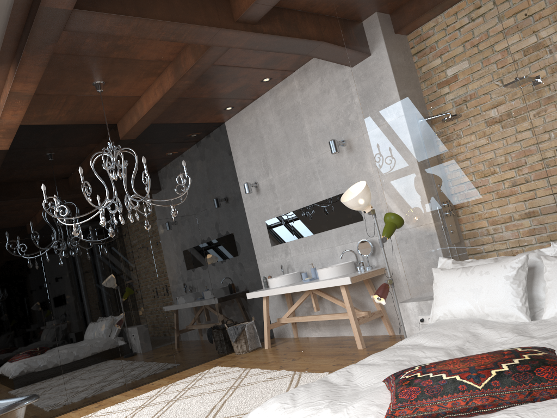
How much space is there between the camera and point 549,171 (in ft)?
10.8

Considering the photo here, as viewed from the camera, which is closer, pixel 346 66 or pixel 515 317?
pixel 515 317

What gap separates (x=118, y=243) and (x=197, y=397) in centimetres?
237

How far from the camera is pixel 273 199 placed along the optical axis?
6771 millimetres

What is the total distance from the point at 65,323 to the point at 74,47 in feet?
10.1

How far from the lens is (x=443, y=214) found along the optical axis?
397cm

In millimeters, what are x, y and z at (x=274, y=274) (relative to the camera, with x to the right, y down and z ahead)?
(-51, 945, 6952)

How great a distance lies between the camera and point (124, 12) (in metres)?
3.50

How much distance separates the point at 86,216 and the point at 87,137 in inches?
40.4

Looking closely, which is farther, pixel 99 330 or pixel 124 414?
pixel 99 330

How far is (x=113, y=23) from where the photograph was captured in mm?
3551

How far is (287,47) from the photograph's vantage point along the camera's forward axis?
4663 millimetres

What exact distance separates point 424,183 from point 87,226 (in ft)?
13.3

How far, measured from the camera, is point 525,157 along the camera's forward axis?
3.40 m

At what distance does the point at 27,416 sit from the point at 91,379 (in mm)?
713

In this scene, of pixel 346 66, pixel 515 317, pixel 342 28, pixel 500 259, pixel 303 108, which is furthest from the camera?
pixel 303 108

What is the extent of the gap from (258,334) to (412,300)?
3357 millimetres

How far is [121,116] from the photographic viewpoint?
623cm

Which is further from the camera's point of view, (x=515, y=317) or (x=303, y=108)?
(x=303, y=108)

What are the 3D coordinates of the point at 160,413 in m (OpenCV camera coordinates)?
(-1.06, 1.84, 4.33)

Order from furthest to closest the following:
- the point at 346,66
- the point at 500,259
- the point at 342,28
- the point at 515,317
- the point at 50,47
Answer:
the point at 346,66 > the point at 342,28 > the point at 50,47 > the point at 500,259 > the point at 515,317

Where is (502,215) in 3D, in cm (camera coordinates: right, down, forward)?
(166, 5, 359)

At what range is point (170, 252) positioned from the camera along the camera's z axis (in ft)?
21.3
